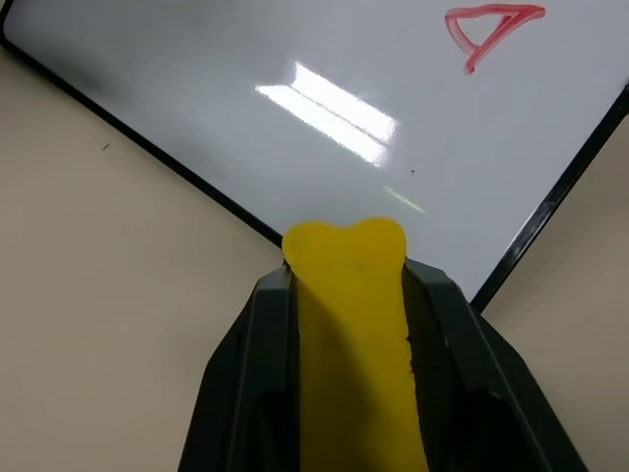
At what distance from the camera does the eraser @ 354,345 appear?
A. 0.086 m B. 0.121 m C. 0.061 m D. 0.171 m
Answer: A. 0.086 m
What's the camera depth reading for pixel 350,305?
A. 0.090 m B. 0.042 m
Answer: A. 0.090 m
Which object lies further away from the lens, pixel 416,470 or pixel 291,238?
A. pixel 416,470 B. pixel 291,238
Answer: B. pixel 291,238
